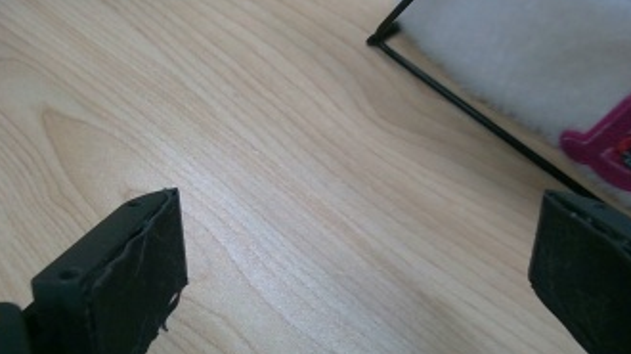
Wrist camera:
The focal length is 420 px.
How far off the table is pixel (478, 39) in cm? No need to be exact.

About 3cm

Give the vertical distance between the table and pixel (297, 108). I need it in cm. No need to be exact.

About 0cm

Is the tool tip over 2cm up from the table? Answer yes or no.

Yes

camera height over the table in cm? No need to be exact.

About 13cm

